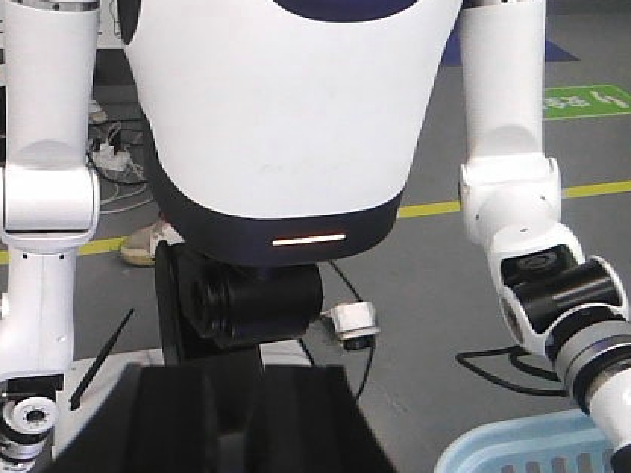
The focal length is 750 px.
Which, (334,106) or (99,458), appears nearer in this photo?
(99,458)

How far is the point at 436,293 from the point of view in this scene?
6.799 feet

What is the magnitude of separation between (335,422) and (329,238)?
0.632 meters

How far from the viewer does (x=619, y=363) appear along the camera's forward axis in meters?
0.516

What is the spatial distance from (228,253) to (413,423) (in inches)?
42.47

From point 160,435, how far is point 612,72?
3.940m

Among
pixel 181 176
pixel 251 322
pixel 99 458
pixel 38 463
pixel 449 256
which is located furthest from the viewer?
pixel 449 256

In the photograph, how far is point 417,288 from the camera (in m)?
2.074

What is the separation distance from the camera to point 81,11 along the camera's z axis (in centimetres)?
62.7

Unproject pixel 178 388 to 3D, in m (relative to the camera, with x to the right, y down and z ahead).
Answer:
(-0.020, 0.023, 0.109)

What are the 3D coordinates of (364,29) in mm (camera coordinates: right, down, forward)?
(40, -172, 624)

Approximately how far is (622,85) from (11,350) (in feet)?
11.047

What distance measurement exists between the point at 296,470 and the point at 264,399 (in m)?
0.016

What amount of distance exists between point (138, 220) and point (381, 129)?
156.6 cm

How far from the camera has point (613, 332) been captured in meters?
0.560

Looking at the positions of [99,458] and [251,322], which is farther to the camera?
[251,322]

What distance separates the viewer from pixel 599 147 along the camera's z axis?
9.832ft

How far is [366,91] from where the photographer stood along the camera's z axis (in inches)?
25.89

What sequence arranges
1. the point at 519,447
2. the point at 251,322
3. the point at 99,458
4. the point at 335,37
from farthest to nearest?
the point at 251,322, the point at 335,37, the point at 519,447, the point at 99,458

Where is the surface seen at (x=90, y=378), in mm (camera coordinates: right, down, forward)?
(-352, 223, 1142)

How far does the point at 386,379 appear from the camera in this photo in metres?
1.773

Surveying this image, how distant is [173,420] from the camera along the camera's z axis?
100mm

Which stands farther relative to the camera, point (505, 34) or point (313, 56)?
point (505, 34)
